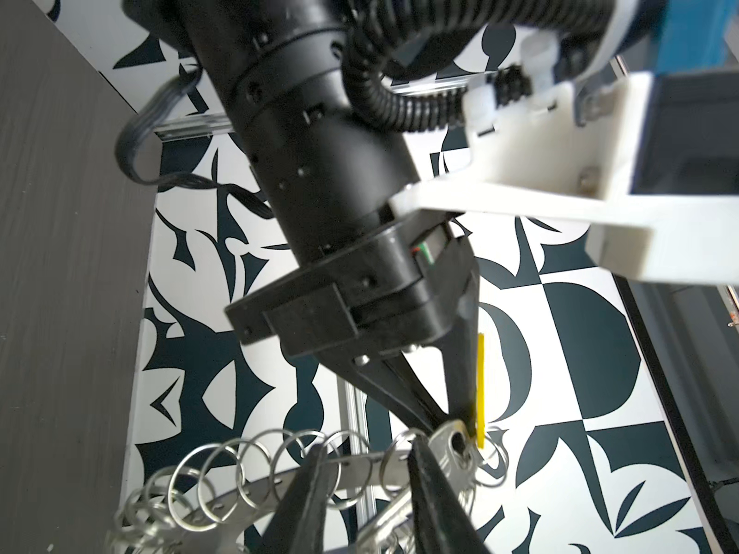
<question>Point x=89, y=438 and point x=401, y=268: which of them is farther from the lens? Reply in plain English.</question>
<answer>Between point x=89, y=438 and point x=401, y=268, the object deeper in the scene is point x=89, y=438.</answer>
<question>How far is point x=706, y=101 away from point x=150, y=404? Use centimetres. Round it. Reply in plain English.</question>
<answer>Taking depth into account, point x=706, y=101 and point x=150, y=404 are 77 cm apart.</answer>
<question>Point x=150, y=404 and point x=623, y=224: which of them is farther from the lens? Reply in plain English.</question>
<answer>Of point x=150, y=404 and point x=623, y=224, the one sitting further away is point x=150, y=404.</answer>
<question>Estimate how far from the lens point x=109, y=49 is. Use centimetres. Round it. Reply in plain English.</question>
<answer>Point x=109, y=49 has a depth from the camera of 62 cm.</answer>
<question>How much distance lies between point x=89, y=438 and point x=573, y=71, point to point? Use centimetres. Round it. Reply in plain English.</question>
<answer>The actual distance between point x=89, y=438 and point x=573, y=71 is close to 69 cm.</answer>
